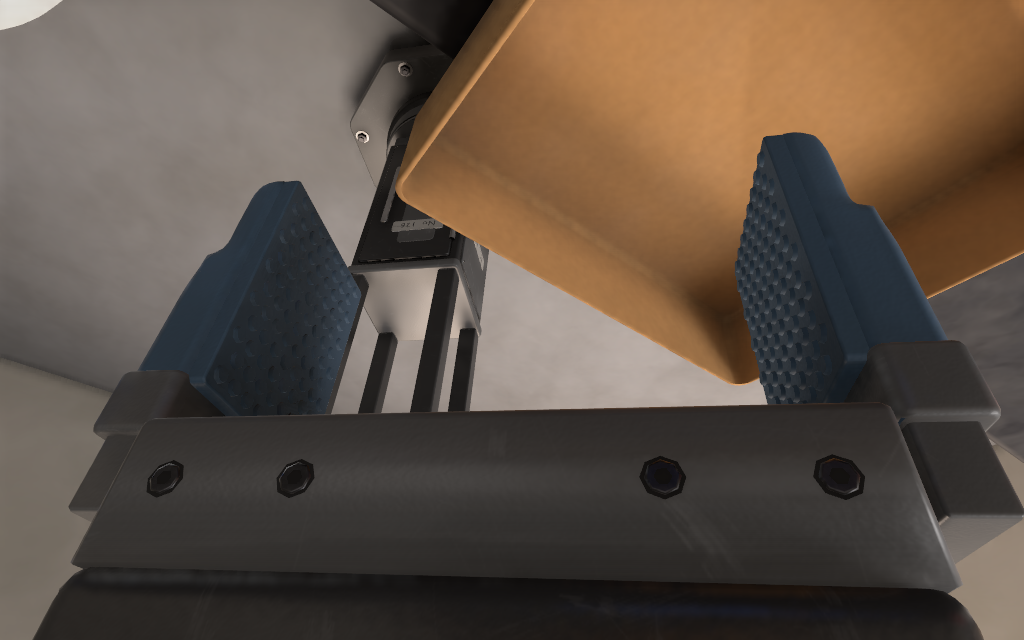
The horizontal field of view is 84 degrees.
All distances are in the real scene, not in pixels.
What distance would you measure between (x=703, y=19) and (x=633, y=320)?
0.16 metres

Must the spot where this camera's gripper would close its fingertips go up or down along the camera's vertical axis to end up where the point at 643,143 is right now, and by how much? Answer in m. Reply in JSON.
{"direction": "up", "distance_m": 0.073}

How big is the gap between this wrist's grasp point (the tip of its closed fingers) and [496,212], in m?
0.18

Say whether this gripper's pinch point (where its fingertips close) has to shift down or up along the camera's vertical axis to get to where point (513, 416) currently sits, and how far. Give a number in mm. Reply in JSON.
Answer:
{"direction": "down", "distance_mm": 33}

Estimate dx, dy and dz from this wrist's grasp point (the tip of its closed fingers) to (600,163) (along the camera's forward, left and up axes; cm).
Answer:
(18.3, -4.5, 6.5)

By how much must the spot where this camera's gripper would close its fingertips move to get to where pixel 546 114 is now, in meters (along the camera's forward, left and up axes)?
(0.162, -0.014, 0.085)

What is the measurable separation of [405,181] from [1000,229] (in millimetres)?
296

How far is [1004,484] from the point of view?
0.06m

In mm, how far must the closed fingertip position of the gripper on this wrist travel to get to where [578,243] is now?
217

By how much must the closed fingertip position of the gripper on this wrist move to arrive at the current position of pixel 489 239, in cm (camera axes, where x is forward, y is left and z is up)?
(16.2, 1.5, 2.0)

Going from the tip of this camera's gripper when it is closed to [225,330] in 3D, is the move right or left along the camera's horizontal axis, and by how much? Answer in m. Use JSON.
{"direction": "left", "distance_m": 0.053}

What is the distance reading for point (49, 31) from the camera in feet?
3.40

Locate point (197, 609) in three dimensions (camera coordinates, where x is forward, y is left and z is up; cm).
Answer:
(6.0, 3.3, -3.1)

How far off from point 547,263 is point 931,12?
0.664 ft

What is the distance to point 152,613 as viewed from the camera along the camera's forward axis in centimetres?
6.0

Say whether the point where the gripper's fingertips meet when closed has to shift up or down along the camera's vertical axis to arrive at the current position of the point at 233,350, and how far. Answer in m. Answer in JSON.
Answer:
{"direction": "down", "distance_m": 0.027}

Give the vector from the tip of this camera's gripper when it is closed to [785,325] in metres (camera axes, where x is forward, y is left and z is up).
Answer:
(-0.030, -0.044, -0.022)

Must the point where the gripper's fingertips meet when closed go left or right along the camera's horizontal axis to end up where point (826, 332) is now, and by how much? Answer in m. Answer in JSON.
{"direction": "right", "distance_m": 0.041}

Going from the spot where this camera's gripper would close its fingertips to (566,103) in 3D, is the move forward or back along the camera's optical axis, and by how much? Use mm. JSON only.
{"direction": "forward", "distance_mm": 157}

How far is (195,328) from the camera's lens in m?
0.10
